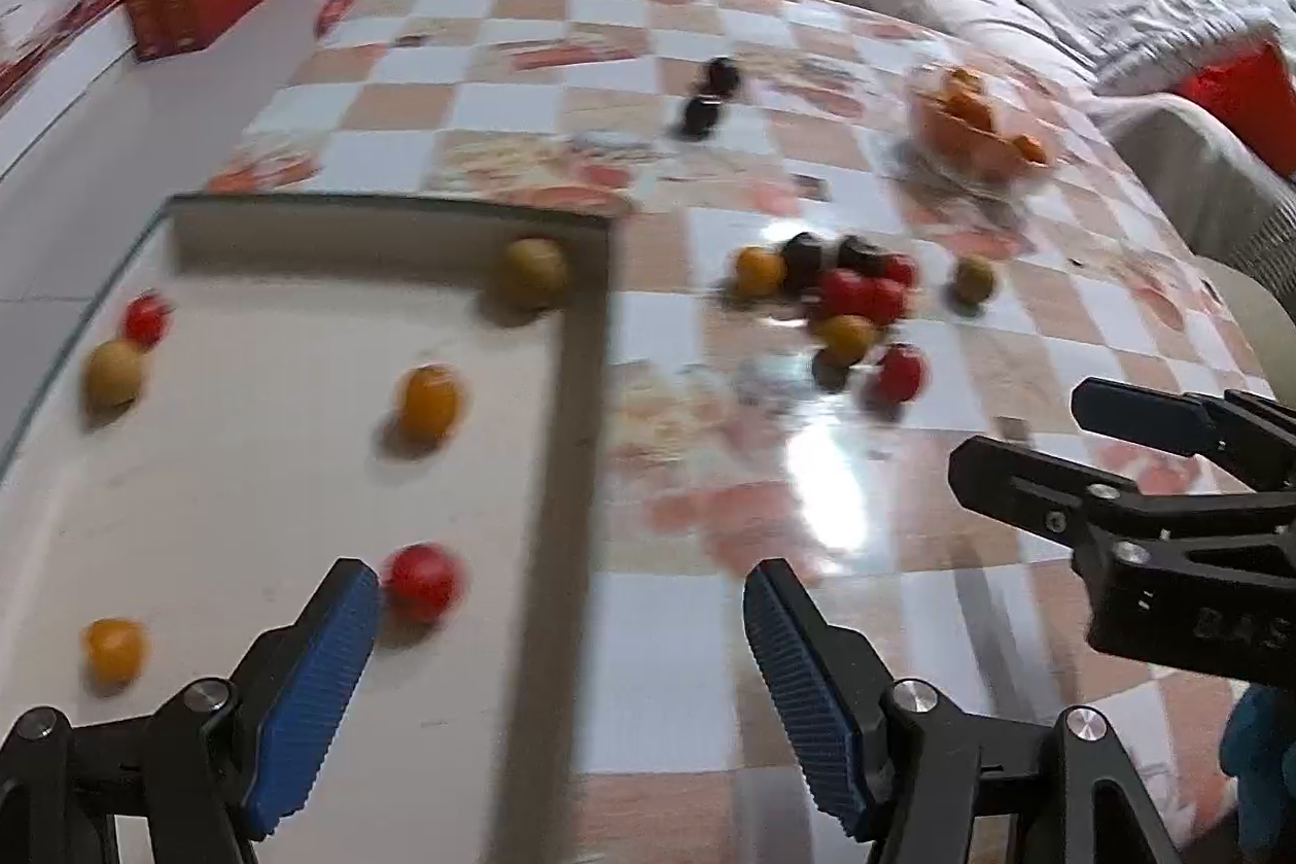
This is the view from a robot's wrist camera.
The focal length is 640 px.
[request] The red cherry tomato @ (426, 579): how wide?
[reply] Approx. 2.0 centimeters
[request] Which one is closer up, the red cherry tomato @ (426, 579) or the yellow fruit @ (111, 379)?
[reply] The red cherry tomato
